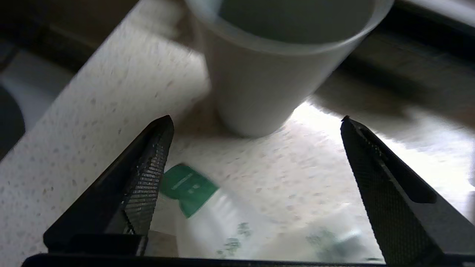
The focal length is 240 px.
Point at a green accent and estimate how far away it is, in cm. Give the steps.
Position in the image: (185, 185)
Edge pixels: (169, 169), (204, 204)
Size in pixels = √((204 − 169)² + (204 − 169)²) = 49 px
True size ≈ 2.8 cm
Depth = focal length × true size ÷ size in pixels = 240 × 2.8 ÷ 49 = 13.7 cm
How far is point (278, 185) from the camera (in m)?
0.17
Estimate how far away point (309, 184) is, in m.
0.18
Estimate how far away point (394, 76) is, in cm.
18.0
